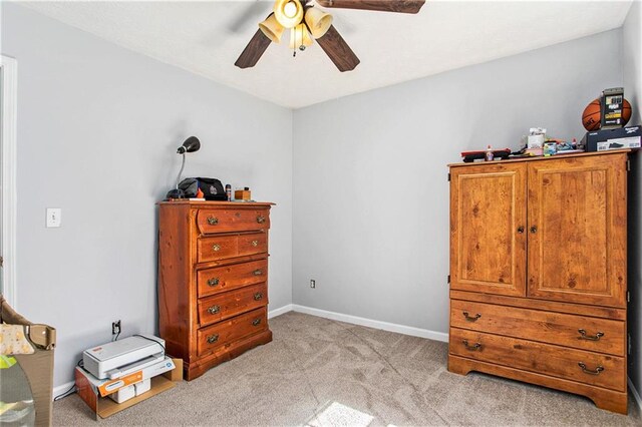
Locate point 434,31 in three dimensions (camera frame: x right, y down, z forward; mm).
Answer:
(812, -1298, 2428)

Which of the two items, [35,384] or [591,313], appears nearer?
[35,384]

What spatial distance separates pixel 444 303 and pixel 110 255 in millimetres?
2816

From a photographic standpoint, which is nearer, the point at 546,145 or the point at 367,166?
the point at 546,145

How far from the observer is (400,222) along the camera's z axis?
3418 millimetres

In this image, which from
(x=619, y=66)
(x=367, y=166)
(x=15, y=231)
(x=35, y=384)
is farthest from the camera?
(x=367, y=166)

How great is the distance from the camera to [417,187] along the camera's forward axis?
10.8ft

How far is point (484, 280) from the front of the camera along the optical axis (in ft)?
8.04

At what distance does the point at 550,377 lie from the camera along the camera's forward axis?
7.29 ft

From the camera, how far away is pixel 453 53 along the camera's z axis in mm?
2777

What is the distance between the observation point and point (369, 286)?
11.9ft

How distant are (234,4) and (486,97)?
216cm

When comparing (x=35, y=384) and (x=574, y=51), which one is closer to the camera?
(x=35, y=384)

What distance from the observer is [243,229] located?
289 centimetres

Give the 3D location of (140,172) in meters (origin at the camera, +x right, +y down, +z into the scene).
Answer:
(-1.43, -0.32, 2.71)

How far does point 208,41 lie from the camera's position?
2.54 m

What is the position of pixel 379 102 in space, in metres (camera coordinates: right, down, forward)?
(0.61, -1.15, 3.54)

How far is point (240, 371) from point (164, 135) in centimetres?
200

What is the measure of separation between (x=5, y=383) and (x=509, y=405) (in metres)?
2.53

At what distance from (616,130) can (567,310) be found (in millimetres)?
1157

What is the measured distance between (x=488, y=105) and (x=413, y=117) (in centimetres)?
66

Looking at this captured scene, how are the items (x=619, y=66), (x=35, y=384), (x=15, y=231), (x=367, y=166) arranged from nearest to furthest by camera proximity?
(x=35, y=384) < (x=15, y=231) < (x=619, y=66) < (x=367, y=166)

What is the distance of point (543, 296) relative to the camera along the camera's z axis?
226 cm
